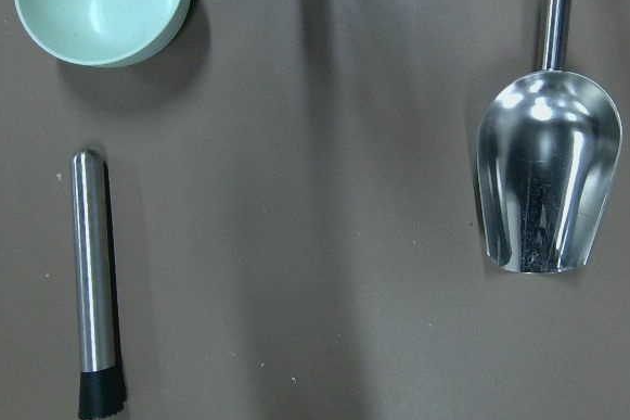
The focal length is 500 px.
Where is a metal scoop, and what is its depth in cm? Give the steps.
Position in the image: (551, 129)
Edges: (502, 91), (620, 125)
Size in pixels = sqrt((620 - 502)^2 + (125 - 91)^2) = 123 px
Real size: about 8.1 cm
Distance = focal length * real size / size in pixels = 500 * 8.1 / 123 = 32.9 cm
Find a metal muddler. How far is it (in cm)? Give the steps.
Position in the image: (102, 390)
Edges: (94, 152), (102, 416)
Size in pixels = sqrt((102 - 94)^2 + (416 - 152)^2) = 264 px
Real size: about 20.3 cm
Distance = focal length * real size / size in pixels = 500 * 20.3 / 264 = 38.4 cm
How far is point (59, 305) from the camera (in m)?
0.409
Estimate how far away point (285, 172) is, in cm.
40.0
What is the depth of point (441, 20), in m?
0.397
